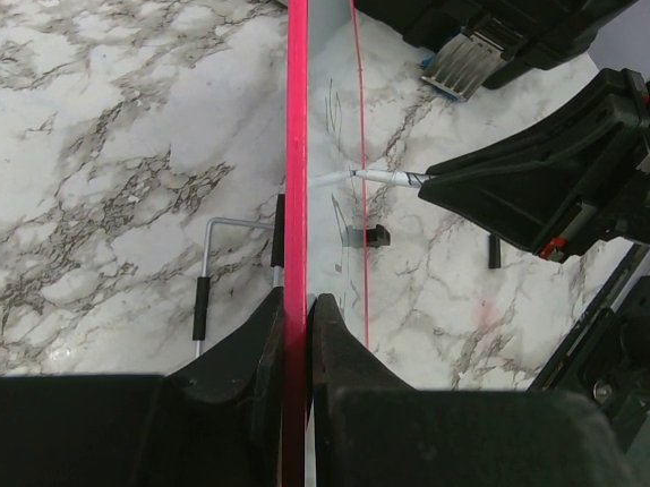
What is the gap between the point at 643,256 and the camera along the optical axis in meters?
0.617

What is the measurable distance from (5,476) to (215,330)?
35.1cm

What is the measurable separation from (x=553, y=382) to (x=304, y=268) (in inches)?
19.53

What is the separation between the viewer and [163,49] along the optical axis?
39.7 cm

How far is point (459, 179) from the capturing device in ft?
0.922

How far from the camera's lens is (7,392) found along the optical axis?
1.33 inches

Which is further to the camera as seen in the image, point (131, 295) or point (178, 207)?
point (178, 207)

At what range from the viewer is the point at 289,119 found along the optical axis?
0.128 meters

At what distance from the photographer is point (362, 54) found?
487mm

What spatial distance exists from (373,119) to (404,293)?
18.7 centimetres

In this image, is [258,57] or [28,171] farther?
[258,57]

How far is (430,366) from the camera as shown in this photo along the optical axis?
44.7 centimetres

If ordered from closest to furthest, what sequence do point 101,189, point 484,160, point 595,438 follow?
point 595,438, point 484,160, point 101,189

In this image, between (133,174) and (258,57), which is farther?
(258,57)

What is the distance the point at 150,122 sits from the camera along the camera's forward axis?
38.0cm

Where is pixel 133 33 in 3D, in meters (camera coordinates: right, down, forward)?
(-0.170, -0.186, 0.389)

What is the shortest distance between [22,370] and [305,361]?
298 mm

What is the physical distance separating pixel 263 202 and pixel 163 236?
0.093 meters

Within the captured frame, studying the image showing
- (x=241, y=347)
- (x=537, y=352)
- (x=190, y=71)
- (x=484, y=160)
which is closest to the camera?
(x=241, y=347)

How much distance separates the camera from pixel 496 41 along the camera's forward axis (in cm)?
45.2

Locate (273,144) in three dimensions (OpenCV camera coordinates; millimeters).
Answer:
(-49, -94, 423)

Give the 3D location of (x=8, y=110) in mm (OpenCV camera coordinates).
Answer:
(-246, -104, 339)

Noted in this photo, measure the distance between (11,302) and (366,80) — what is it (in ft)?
1.269
